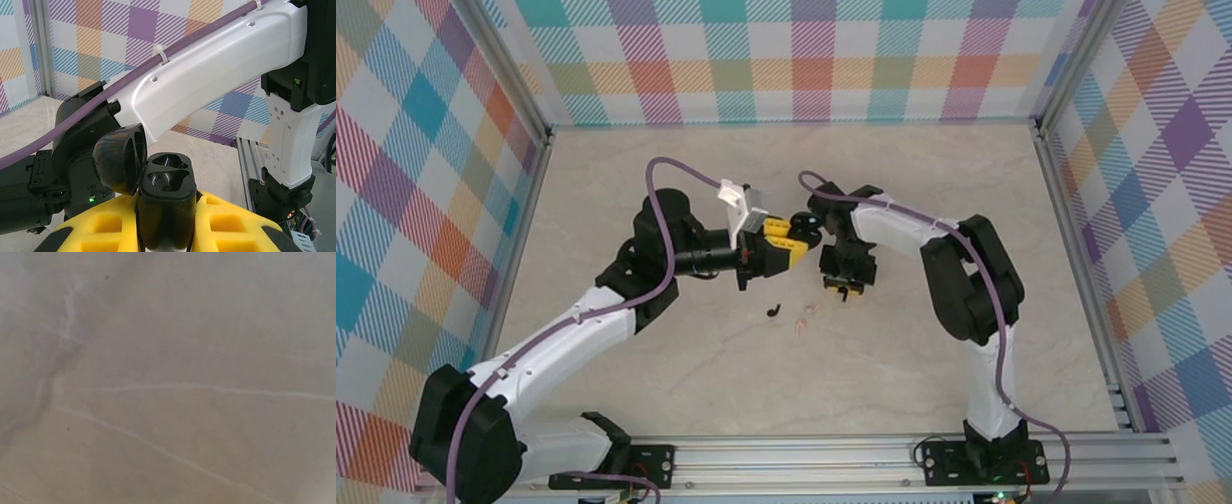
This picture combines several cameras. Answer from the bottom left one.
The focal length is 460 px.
Prompt: How far away from the viewer does the pale marble-patterned tabletop @ (x=123, y=332) sit? Report lengths in cm. Answer in a sentence.
Response: The camera's distance to the pale marble-patterned tabletop @ (x=123, y=332) comes out to 6.7 cm.

Prompt: How far is the surface at (x=313, y=480) from the pale marble-patterned tabletop @ (x=123, y=332)? Report lengths in cm. Answer in a sentence.
Response: The 3D distance between the surface at (x=313, y=480) and the pale marble-patterned tabletop @ (x=123, y=332) comes to 4.1 cm.

Prompt: If I drew a straight line from the surface at (x=27, y=306) to the surface at (x=134, y=272), how long would it be? Report lengths in cm. Answer in a sentence.
Response: The vector from the surface at (x=27, y=306) to the surface at (x=134, y=272) has a length of 1.6 cm.

Prompt: how far away is the surface at (x=108, y=422) from the camera in this shot
Report lengths in cm. Answer in a sentence.
Response: The depth at the surface at (x=108, y=422) is 7.2 cm.

Prompt: Range to the surface at (x=159, y=436)? Report lengths in cm. Answer in a sentence.
Response: The camera sees the surface at (x=159, y=436) at a depth of 7.3 cm.

